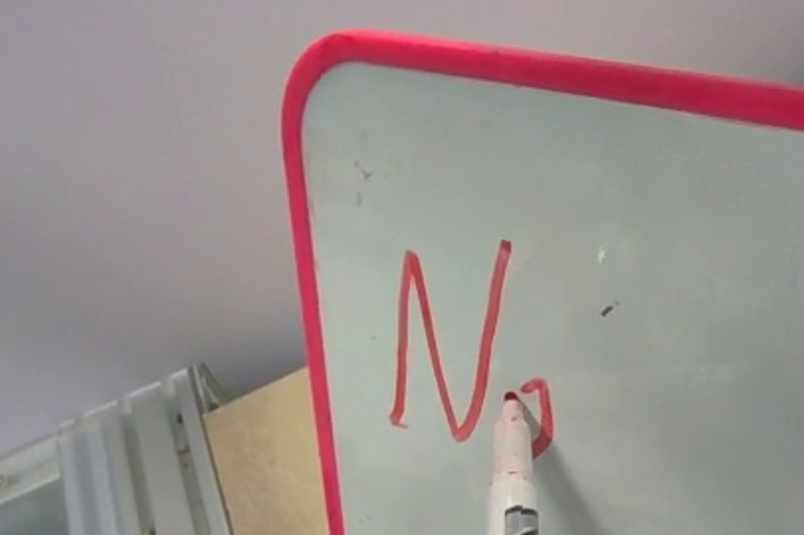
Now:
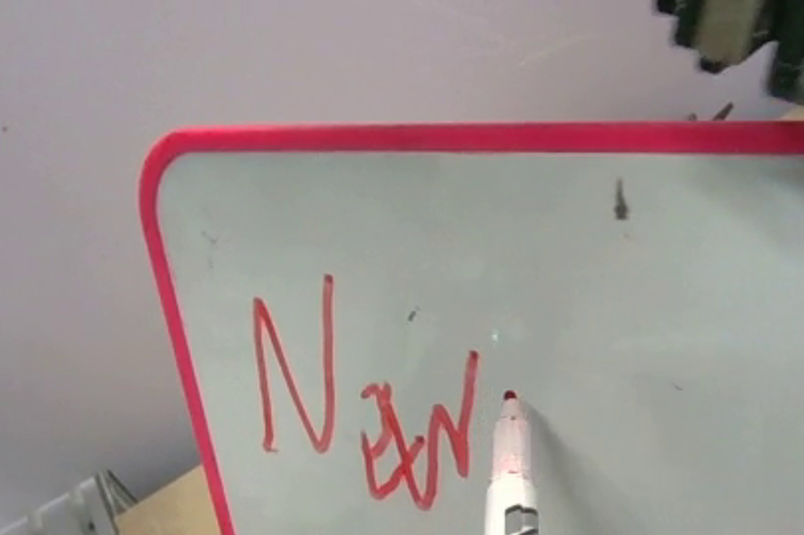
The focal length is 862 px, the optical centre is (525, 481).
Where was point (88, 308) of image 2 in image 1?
[200, 191]
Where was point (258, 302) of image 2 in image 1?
[411, 257]
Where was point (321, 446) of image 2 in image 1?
[460, 434]
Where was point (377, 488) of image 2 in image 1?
hidden
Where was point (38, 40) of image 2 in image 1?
out of view
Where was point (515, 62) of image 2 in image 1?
out of view
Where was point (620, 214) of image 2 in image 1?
out of view
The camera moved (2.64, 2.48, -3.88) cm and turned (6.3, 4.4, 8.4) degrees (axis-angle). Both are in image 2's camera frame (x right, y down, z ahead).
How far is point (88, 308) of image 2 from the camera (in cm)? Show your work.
Match in image 1: (200, 191)
Lens distortion: small
Corrected for the turn = (200, 191) rotated by (-6.3, -4.4, -8.4) degrees = (100, 340)
Disparity in y = 340 − 308 = 32 px
Pixels from centre = 340 − 481 = -141 px
Depth = (focal length × move down − pixels from centre × move ahead) ÷ disparity = (862 × 2.48 − (-141) × (-3.88)) ÷ 32 = (2137.76 − 547.08) ÷ 32 = 1590.68 ÷ 32 = 49.7 cm
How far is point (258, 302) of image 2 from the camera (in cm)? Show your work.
Match in image 1: (411, 257)
Lens distortion: small
Corrected for the turn = (411, 257) rotated by (-6.3, -4.4, -8.4) degrees = (322, 377)
Disparity in y = 377 − 302 = 75 px
Pixels from centre = 377 − 481 = -104 px
Depth = (focal length × move down − pixels from centre × move ahead) ÷ disparity = (862 × 2.48 − (-104) × (-3.88)) ÷ 75 = (2137.76 − 403.52) ÷ 75 = 1734.24 ÷ 75 = 23.1 cm
